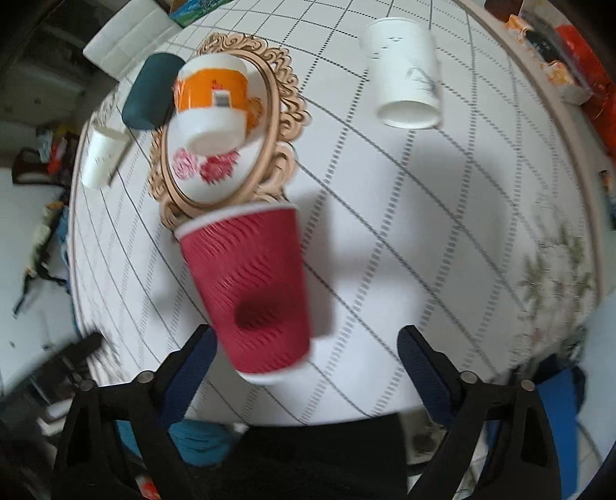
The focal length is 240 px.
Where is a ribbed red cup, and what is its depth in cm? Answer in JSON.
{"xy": [254, 285], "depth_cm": 14.1}
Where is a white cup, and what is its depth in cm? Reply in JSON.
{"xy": [404, 69], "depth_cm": 12.9}
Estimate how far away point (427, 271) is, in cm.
17.0
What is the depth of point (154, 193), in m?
0.245
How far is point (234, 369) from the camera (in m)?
0.217
